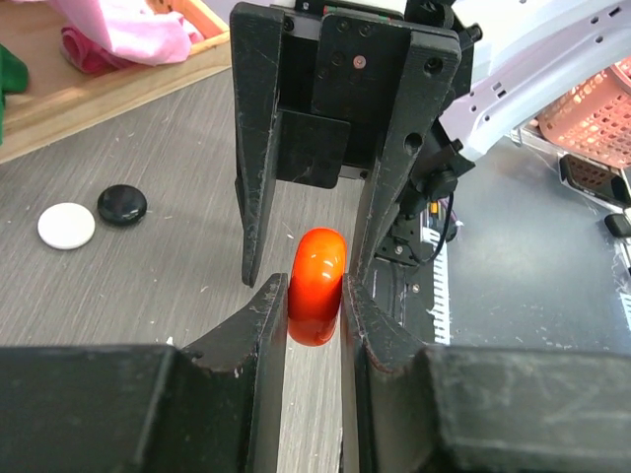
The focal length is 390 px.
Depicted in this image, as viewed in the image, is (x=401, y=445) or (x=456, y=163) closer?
(x=401, y=445)

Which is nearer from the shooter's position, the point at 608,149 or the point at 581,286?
the point at 581,286

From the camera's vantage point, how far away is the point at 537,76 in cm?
37.0

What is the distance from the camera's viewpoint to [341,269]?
0.15 metres

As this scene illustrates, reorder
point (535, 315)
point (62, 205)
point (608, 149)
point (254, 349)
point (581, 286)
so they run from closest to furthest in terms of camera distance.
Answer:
point (254, 349) < point (62, 205) < point (535, 315) < point (581, 286) < point (608, 149)

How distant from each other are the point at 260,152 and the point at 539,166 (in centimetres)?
72.8

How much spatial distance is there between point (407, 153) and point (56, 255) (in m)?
0.37

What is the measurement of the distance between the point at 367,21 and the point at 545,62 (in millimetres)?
294

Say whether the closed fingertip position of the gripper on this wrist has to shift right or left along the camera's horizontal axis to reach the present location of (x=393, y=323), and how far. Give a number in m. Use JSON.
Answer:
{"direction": "right", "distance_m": 0.021}

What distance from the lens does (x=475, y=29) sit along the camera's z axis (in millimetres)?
270

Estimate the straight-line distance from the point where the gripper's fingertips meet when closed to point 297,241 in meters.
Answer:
0.33

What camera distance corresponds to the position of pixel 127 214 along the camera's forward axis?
1.334 ft

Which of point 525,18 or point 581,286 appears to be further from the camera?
point 581,286

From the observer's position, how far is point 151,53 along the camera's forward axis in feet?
1.39

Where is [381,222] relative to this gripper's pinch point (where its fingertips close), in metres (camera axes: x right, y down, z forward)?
(0.032, -0.024, 0.029)

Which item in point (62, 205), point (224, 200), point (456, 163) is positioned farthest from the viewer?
point (224, 200)

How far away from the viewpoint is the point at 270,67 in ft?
0.54

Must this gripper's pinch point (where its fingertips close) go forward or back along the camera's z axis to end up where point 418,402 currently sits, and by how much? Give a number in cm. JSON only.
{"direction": "back", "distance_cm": 11.4}

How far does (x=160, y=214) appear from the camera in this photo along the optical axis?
43.9 centimetres

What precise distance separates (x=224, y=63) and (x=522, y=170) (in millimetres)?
552

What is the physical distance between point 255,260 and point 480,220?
1.687 feet

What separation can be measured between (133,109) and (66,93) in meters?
0.09

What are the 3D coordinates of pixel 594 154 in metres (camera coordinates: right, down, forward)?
(0.579, -0.175, 0.795)

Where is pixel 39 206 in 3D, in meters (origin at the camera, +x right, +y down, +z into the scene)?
(-0.287, -0.033, 0.398)

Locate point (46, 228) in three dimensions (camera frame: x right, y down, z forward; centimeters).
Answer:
(-26.3, -1.0, 37.4)

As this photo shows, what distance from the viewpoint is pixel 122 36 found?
14.86 inches

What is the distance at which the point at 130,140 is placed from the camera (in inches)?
18.53
